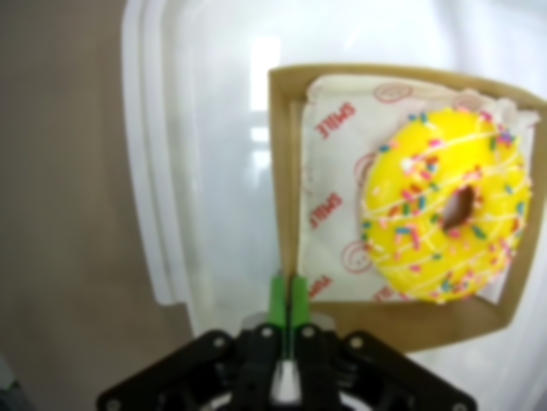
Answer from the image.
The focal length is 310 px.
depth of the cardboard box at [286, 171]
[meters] I'd estimate 0.142 metres.
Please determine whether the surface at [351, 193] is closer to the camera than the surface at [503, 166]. No.
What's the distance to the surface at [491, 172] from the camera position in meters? Maybe 0.112 metres.
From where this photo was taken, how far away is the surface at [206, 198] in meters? Looks like 0.160 metres.
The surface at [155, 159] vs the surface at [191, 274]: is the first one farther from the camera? No.
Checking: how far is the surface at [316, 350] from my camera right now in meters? Roughly 0.095 metres.
